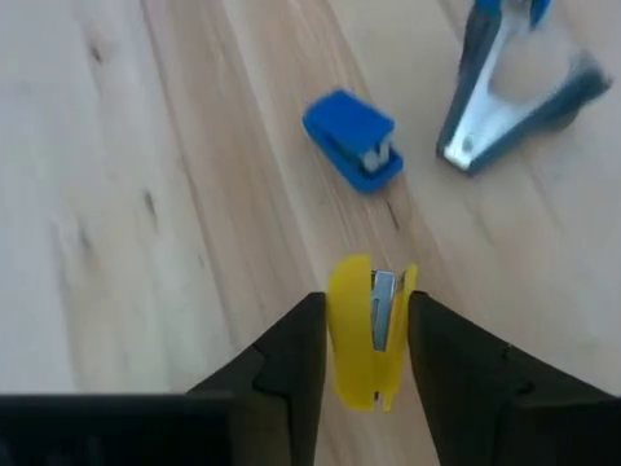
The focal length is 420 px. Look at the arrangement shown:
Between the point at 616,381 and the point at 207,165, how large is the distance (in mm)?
160

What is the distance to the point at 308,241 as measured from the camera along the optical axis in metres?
0.151

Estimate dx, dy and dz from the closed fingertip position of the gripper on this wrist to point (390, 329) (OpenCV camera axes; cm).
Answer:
(0.4, 0.4, -0.6)

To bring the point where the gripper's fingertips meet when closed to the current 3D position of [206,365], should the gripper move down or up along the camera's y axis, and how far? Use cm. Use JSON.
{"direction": "down", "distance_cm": 2.4}

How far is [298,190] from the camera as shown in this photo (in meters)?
0.157

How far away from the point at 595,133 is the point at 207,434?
17.6 centimetres

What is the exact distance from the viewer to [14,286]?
0.154 m

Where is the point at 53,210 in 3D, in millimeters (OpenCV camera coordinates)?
(-97, -8, 162)

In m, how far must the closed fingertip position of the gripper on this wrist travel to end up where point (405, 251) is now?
0.044

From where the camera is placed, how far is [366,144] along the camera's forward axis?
0.131 meters

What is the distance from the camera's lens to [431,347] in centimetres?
8.5

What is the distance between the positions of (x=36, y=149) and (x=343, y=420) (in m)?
0.156

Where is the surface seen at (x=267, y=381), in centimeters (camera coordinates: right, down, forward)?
(-0.6, 2.2, 6.2)

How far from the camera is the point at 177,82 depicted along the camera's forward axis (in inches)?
6.89

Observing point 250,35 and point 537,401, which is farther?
point 250,35

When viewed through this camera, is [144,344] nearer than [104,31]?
Yes

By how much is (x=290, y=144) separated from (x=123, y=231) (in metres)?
0.070

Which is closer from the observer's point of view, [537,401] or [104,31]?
[537,401]

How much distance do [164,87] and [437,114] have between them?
0.364 feet

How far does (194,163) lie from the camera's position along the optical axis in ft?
0.536

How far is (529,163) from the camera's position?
0.153 meters

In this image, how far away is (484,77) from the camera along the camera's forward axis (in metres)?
0.144

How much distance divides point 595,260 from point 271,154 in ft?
0.404

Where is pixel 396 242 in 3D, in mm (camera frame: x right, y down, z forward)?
(31, 3, 148)

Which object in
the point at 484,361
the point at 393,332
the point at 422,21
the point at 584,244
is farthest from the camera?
the point at 422,21

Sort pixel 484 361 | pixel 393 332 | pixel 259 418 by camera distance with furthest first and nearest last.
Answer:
pixel 393 332 → pixel 484 361 → pixel 259 418

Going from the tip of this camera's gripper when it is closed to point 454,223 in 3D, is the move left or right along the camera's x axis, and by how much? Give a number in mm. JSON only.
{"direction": "right", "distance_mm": 36}
